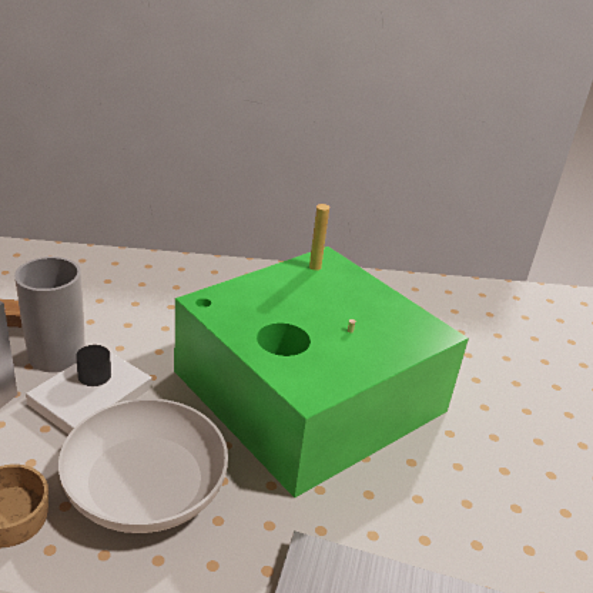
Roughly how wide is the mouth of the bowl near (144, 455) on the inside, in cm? Around 9.5 centimetres.
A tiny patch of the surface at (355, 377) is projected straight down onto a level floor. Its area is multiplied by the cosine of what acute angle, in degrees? Around 0 deg.
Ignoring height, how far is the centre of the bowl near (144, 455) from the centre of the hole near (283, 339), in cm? Around 10.5 centimetres.
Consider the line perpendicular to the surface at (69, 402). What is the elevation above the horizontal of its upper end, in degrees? Around 90 deg.
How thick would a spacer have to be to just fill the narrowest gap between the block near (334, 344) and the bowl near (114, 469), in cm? Around 2.1 centimetres.
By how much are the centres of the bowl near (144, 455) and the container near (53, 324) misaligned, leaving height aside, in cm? Around 14.5 centimetres.
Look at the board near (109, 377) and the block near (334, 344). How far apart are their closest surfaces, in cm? Around 2.2 centimetres.
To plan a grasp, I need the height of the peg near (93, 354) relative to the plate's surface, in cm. Around 1.9 centimetres.
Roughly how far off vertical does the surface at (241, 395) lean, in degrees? Around 0 deg.
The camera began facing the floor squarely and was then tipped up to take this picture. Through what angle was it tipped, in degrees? Around 56 deg.
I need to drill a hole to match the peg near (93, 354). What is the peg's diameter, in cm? Around 2.3 centimetres.
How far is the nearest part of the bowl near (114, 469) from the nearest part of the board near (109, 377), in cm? Around 1.3 centimetres.
